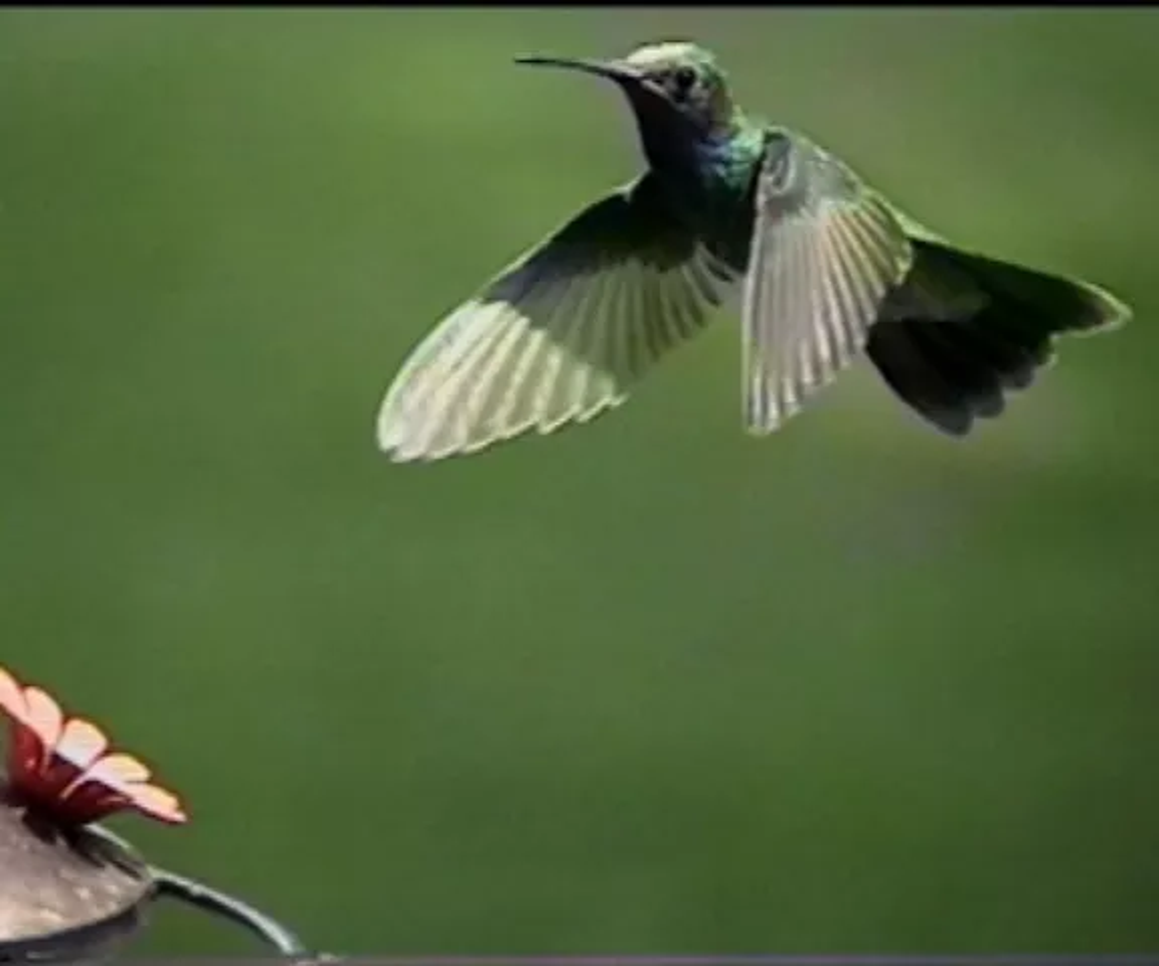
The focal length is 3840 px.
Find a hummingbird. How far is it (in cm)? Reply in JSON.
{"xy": [715, 260], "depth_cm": 55.1}
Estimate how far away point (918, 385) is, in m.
0.56
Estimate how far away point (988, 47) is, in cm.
69.5
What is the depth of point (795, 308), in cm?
51.2
